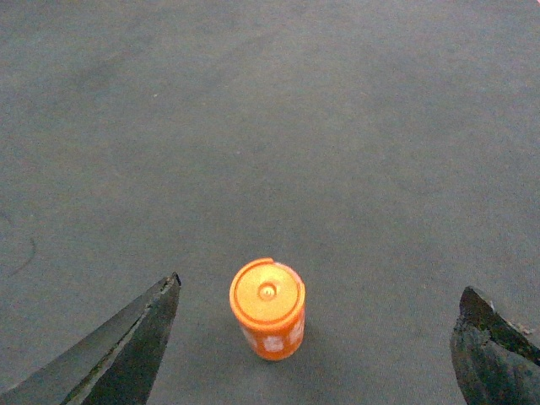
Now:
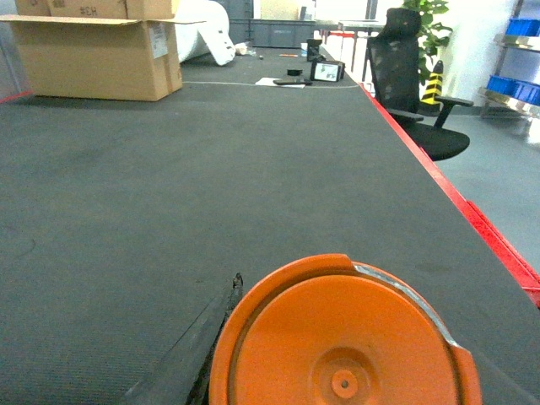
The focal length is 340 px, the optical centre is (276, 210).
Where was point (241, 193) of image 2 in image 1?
[318, 148]
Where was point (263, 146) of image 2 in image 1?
[340, 49]
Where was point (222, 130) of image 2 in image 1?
[277, 19]
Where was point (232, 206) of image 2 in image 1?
[306, 176]
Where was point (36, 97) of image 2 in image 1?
out of view
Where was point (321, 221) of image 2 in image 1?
[452, 211]
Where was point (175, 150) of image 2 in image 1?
[213, 61]
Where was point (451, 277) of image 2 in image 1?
out of view
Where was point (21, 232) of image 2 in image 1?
[13, 226]
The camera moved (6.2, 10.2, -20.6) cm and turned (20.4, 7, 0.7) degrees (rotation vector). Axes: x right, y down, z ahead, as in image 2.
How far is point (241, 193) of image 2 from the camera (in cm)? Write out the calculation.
Match in image 1: (318, 148)
Lens distortion: small
Without the rotation = (318, 148) rotated by (-20.4, -7, -0.7) degrees = (276, 270)
Disparity in y = 270 - 193 = 77 px
Pixels from centre = 270 - 210 = 60 px
Depth = (focal length × move down - pixels from centre × move ahead) / disparity = (340 × 10.2 - 60 × (-20.6)) / 77 = (3468 - (-1236)) / 77 = 4704 / 77 = 61.1 cm
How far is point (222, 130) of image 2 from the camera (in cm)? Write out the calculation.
Match in image 1: (277, 19)
Lens distortion: small
Without the rotation = (277, 19) rotated by (-20.4, -7, -0.7) degrees = (236, 156)
Disparity in y = 156 - 130 = 26 px
Pixels from centre = 156 - 210 = -54 px
Depth = (focal length × move down - pixels from centre × move ahead) / disparity = (340 × 10.2 - (-54) × (-20.6)) / 26 = (3468 - 1112.4) / 26 = 2355.6 / 26 = 90.6 cm
